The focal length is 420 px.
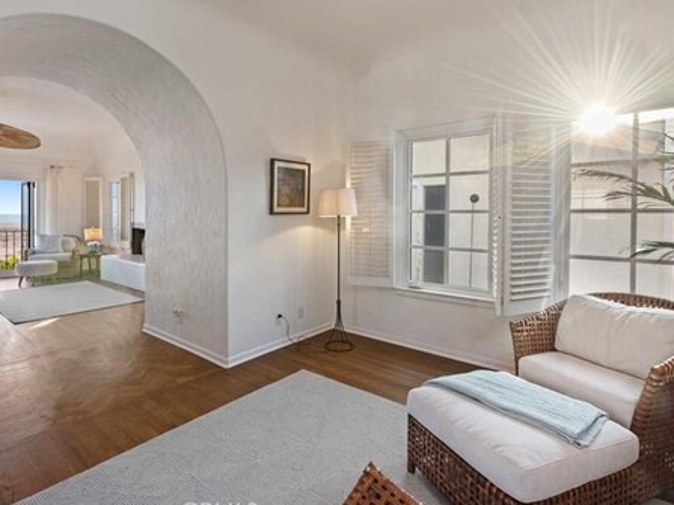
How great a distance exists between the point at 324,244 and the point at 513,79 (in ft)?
7.35

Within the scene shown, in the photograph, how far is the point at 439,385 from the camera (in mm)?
2030

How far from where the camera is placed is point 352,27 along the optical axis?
3489 mm

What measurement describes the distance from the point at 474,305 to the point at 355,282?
1202mm

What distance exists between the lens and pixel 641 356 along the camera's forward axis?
7.29 feet

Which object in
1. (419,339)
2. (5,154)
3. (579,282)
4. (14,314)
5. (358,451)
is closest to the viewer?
(358,451)

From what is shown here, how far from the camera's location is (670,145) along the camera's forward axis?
2.97 metres

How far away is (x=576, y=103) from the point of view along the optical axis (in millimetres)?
3167

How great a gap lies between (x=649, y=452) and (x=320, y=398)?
1.77 metres

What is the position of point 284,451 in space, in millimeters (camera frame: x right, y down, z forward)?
(-285, 1060, 2237)

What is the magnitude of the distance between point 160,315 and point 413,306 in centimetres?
252

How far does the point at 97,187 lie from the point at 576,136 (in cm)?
865

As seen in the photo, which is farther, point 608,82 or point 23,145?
point 23,145

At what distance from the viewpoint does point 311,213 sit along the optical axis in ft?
13.8

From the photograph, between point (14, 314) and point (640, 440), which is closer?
point (640, 440)

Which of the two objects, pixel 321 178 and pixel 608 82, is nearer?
pixel 608 82

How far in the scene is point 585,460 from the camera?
5.11 ft

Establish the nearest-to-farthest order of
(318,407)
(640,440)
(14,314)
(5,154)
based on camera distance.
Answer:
1. (640,440)
2. (318,407)
3. (14,314)
4. (5,154)

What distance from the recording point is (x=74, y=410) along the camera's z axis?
2624 mm

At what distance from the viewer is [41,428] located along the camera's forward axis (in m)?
2.39

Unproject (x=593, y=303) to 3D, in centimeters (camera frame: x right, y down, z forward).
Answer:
(152, 31, 260)

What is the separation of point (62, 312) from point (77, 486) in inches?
152

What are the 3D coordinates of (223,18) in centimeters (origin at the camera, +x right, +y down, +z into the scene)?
(-89, -182, 326)
